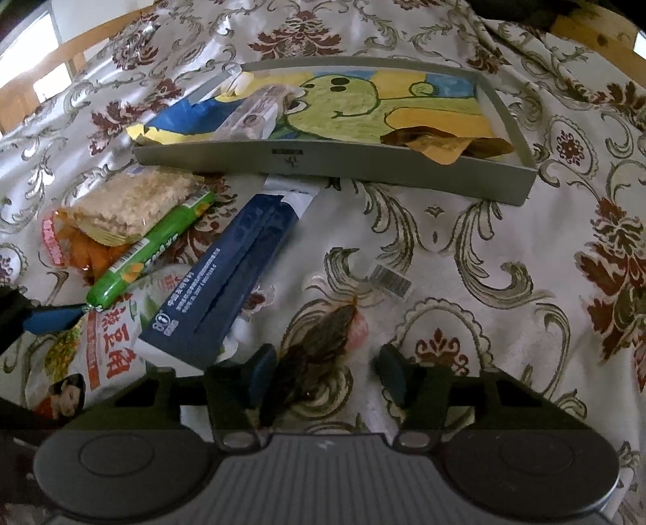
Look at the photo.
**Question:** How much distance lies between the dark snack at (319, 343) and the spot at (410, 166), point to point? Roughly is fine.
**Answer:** About 5 in.

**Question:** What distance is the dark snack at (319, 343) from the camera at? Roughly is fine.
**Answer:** About 7 in.

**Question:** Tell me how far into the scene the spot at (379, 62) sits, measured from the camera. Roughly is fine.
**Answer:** About 13 in.

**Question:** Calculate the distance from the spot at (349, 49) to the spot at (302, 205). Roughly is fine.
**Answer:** About 16 in.

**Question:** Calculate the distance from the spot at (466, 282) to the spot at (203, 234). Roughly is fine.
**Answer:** About 8 in.

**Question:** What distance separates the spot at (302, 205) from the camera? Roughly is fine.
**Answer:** About 9 in.

